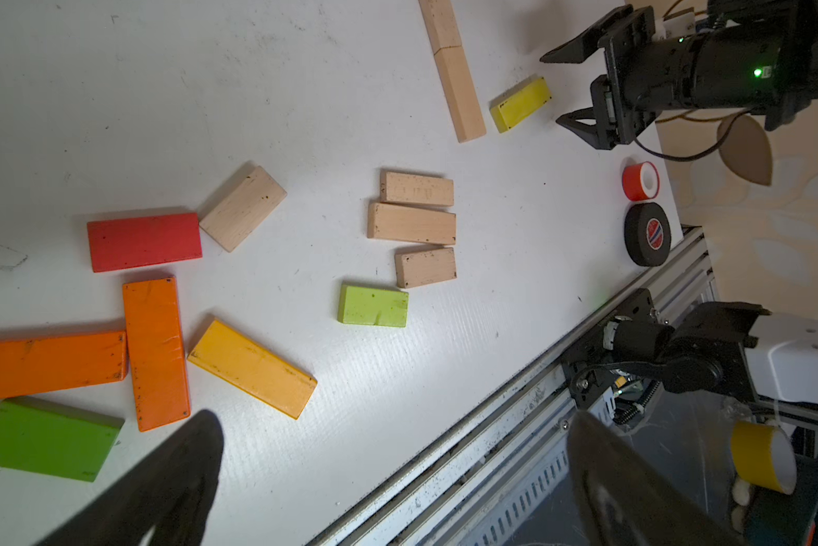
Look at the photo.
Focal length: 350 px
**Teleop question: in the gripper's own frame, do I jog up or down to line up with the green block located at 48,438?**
down

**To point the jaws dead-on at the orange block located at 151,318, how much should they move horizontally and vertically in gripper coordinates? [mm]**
left by 157 millimetres, then down by 60 millimetres

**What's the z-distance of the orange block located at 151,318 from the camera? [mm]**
224 millimetres

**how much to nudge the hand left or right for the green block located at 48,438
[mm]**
left by 198 millimetres

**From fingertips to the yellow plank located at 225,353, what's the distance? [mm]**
190 millimetres

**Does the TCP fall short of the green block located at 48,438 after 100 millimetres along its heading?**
no

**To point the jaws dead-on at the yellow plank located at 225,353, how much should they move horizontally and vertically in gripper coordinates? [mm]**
left by 118 millimetres, then down by 91 millimetres

